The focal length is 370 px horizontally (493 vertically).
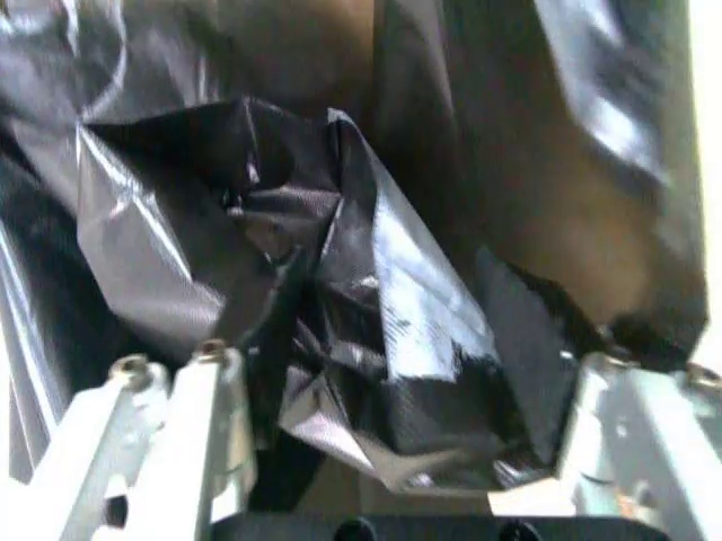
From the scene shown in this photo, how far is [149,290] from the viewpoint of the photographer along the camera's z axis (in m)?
0.117
